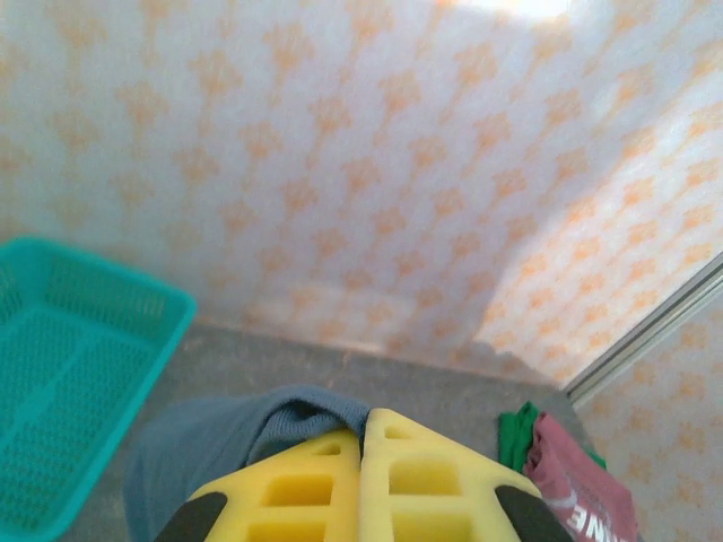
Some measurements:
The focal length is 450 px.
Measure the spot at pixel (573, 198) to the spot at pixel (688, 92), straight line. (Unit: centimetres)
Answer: Around 19.2 cm.
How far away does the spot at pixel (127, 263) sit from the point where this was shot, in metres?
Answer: 0.669 m, roughly.
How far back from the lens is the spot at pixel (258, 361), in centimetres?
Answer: About 74.0 cm.
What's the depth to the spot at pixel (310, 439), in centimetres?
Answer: I'd say 8.2 cm.
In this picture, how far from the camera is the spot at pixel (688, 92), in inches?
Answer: Approximately 23.2 in.
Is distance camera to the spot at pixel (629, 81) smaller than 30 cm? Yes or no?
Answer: No
